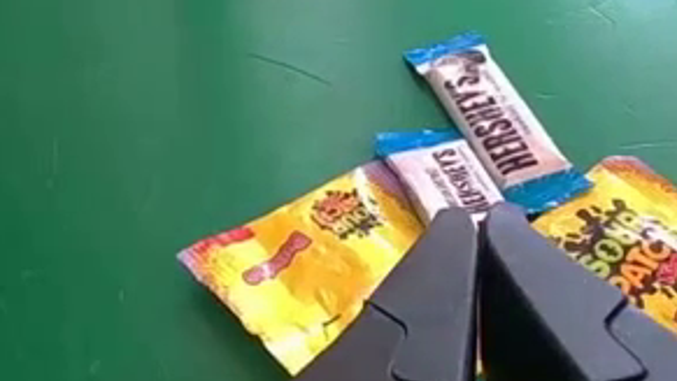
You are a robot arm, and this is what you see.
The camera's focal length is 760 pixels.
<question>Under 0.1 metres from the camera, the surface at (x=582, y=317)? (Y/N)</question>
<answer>Y</answer>
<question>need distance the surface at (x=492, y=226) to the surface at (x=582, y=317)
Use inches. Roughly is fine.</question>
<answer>1 inch</answer>
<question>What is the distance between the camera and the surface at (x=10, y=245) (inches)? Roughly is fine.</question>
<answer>10 inches</answer>
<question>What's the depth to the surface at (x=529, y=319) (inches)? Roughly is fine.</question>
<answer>3 inches</answer>
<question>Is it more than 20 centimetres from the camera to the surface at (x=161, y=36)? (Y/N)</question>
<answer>Y</answer>
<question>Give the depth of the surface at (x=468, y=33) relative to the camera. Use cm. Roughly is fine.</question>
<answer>31 centimetres</answer>
